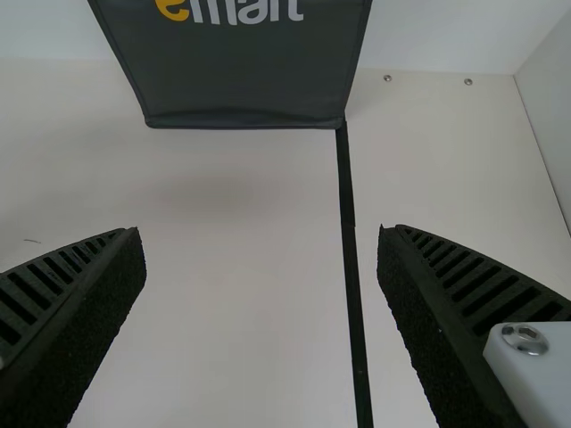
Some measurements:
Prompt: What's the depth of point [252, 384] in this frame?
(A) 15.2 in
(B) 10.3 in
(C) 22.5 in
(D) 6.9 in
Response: (A) 15.2 in

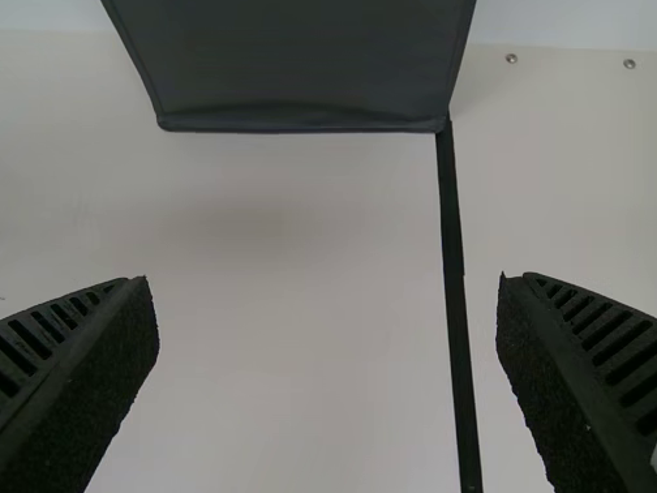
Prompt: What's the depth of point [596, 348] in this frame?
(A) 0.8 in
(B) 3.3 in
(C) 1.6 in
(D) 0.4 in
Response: (B) 3.3 in

